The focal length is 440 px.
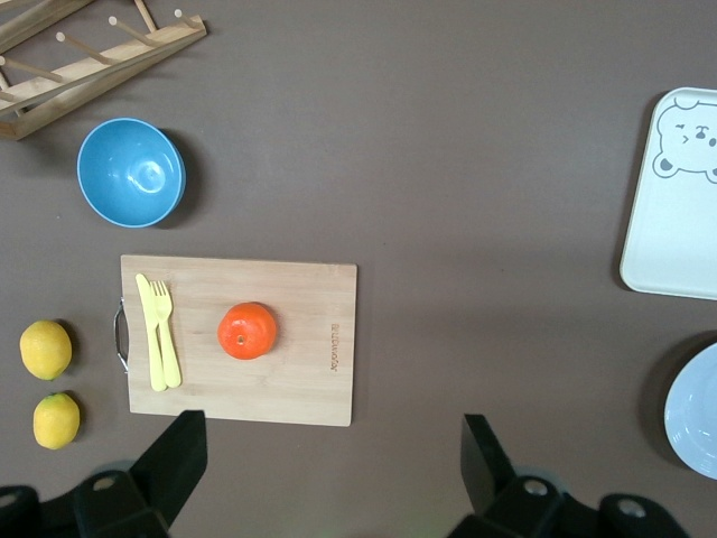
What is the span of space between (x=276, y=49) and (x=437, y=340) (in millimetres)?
447

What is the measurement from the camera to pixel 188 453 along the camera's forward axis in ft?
0.448

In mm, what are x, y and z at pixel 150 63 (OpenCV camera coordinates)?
(-275, -274, 560)

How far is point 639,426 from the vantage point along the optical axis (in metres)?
0.634

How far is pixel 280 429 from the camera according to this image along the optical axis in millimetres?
650

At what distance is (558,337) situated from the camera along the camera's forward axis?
614 millimetres

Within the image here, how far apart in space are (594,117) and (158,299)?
2.092ft

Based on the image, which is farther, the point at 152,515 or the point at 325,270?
the point at 325,270

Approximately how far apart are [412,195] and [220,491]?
0.536 m

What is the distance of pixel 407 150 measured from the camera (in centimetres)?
57.8

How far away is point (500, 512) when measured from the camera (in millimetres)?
95

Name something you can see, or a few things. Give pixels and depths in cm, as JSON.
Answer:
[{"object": "board", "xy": [303, 387], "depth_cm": 62.7}]

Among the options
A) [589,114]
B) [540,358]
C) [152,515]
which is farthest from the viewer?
[540,358]

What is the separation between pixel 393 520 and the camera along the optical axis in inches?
26.38

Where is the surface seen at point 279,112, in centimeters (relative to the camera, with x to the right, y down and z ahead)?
(-10.9, -21.4, 57.4)

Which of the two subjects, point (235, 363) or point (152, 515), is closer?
point (152, 515)

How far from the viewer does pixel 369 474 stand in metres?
0.658

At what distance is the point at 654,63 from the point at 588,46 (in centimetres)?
8.7
